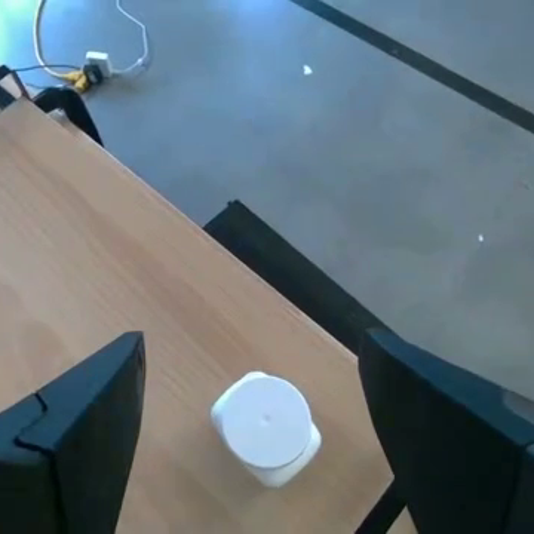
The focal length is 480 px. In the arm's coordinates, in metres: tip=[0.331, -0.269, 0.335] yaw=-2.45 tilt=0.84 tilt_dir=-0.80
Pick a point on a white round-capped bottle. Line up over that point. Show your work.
White round-capped bottle: pixel (266, 427)
Where the gripper would land: (261, 427)
Error right in the picture ≈ 0.002 m
Error up in the picture ≈ -0.001 m
Picture right, in the arm's axes = (cos(yaw), sin(yaw)) = (cos(-2.45), sin(-2.45)) = (-0.770, -0.638)
Picture up, in the arm's axes = (-sin(yaw), cos(yaw)) = (0.638, -0.770)
Move = error right × picture right + error up × picture up = 0.002 × (-0.770, -0.638) + (-0.001) × (0.638, -0.770) = (-0.002, -0.001) m
Target = tip + move = (0.331, -0.269) + (-0.002, -0.001) = (0.329, -0.270) m
Distance to move = √((-0.002)² + (-0.001)²) = 0.002 m
Lined up before moving (within 0.02 m)? 0.002 < 0.02, so yes
